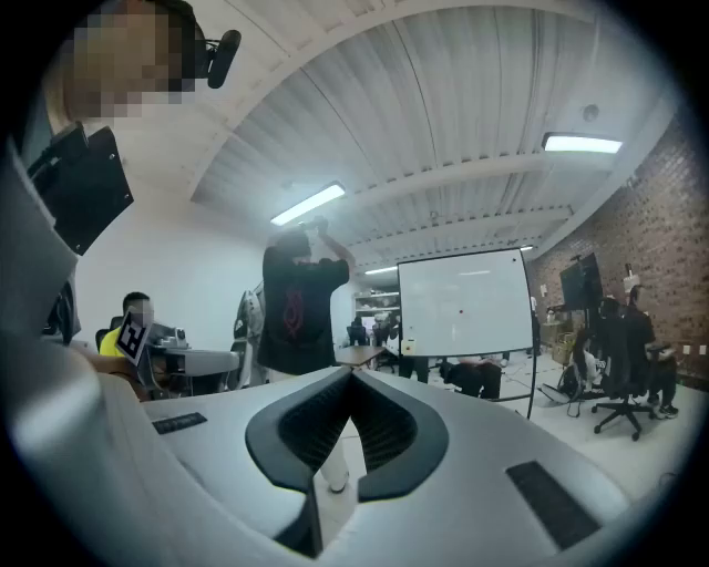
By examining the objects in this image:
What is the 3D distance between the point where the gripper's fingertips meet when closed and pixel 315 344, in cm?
97.0

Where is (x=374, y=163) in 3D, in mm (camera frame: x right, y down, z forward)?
(325, -1634, 2034)

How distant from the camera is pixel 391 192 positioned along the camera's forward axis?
7.602 ft

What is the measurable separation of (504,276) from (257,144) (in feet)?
10.457

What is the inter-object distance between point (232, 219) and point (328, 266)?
292.1cm

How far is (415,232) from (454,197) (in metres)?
1.342

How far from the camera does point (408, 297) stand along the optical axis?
5.691ft

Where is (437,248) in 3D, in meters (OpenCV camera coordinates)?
(2.639, -1.021, 4.819)

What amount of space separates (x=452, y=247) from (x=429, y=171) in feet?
11.009

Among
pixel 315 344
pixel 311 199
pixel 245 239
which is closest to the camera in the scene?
pixel 315 344

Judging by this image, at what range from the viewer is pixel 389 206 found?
9.796 ft

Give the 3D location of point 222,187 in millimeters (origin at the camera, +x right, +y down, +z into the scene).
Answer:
(-2152, -1567, 2178)

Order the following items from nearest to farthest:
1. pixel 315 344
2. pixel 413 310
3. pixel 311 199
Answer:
pixel 315 344 → pixel 413 310 → pixel 311 199

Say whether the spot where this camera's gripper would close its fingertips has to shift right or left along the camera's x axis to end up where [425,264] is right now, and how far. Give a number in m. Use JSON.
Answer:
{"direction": "right", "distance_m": 0.810}

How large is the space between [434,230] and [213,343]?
4990 mm

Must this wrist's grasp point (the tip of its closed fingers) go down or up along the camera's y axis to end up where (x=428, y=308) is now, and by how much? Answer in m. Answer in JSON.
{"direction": "down", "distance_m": 0.221}

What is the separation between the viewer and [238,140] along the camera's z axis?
1298 millimetres

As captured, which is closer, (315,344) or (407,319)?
(315,344)

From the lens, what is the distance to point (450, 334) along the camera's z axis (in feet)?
4.841

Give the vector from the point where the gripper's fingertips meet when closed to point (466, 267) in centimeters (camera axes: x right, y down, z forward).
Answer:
(119.2, -19.9, 142.2)

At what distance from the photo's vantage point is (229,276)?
260.6 cm

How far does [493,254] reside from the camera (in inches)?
56.36

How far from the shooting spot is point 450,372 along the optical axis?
6.079 ft

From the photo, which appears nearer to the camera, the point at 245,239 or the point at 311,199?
the point at 311,199

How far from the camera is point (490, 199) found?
2.488 metres

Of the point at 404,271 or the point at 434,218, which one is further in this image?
the point at 434,218

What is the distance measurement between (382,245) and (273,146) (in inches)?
128.96
